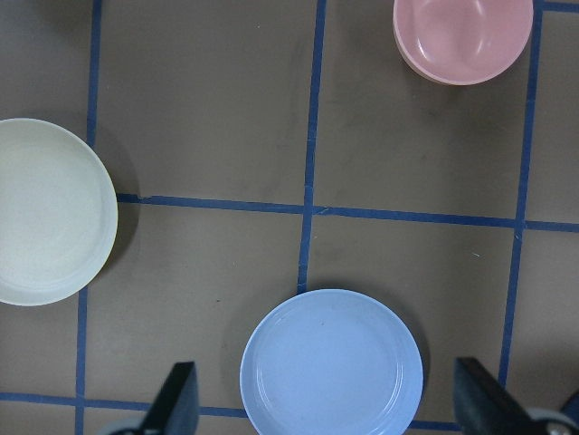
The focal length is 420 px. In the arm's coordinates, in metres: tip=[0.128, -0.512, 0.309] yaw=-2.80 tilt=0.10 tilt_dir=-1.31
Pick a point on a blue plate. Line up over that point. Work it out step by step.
Blue plate: pixel (330, 366)
Where the gripper would land: (302, 269)
Error right in the picture ≈ 0.030 m
Error up in the picture ≈ -0.114 m
Picture right, in the arm's axes = (cos(yaw), sin(yaw)) = (cos(-2.80), sin(-2.80)) = (-0.942, -0.335)
Picture up, in the arm's axes = (-sin(yaw), cos(yaw)) = (0.335, -0.942)
Move = error right * picture right + error up * picture up = 0.030 * (-0.942, -0.335) + (-0.114) * (0.335, -0.942) = (-0.066, 0.097) m
Target = tip + move = (0.128, -0.512) + (-0.066, 0.097) = (0.062, -0.415) m
Length of the move = sqrt((-0.066)^2 + 0.097^2) = 0.117 m
Lined up before the move (within 0.02 m)? 0.117 >= 0.02, so no
